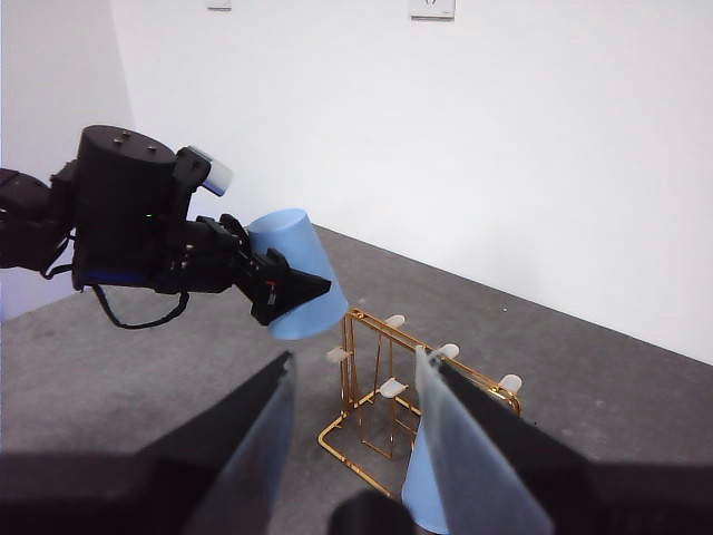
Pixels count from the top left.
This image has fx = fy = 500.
greater camera distance (the surface at column 155, row 18, the surface at column 169, row 397):
the surface at column 155, row 18
camera depth of the surface at column 240, row 182:
129.1 cm
line length the surface at column 94, row 41 to the surface at column 240, row 182:
50.1 cm
the surface at column 301, row 404 to the surface at column 621, row 186 dist:
56.1 cm
depth of the surface at column 301, row 404:
68.9 cm
front-most of the surface at column 399, row 89, the surface at column 621, row 186:
the surface at column 621, row 186
the surface at column 155, row 18 ↔ the surface at column 169, row 397 distance:
95.8 cm
